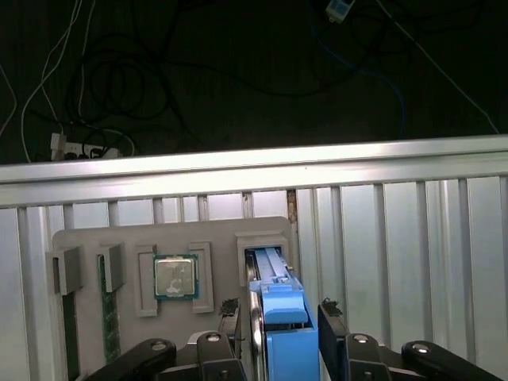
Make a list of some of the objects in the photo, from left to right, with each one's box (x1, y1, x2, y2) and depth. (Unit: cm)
white power strip: [51, 133, 122, 161]; 105.2 cm
black cable: [65, 0, 203, 145]; 107.8 cm
silver CPU chip: [154, 256, 198, 299]; 25.7 cm
black cable: [168, 58, 365, 99]; 109.8 cm
blue plastic device: [249, 248, 320, 381]; 12.6 cm
blue cable: [306, 1, 406, 138]; 109.2 cm
black cable: [346, 0, 486, 72]; 110.4 cm

